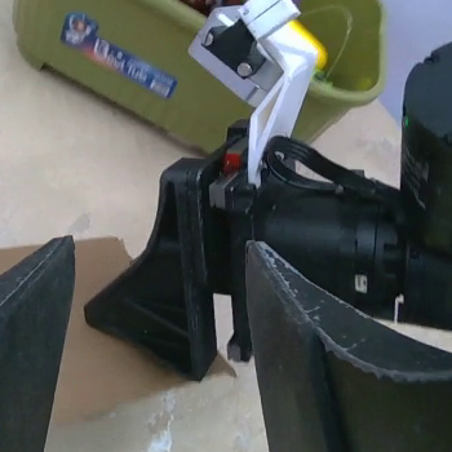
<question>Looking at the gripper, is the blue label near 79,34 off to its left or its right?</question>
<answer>left</answer>
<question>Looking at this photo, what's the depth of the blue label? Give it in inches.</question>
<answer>roughly 18.6 inches</answer>
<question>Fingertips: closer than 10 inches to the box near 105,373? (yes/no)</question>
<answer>yes</answer>
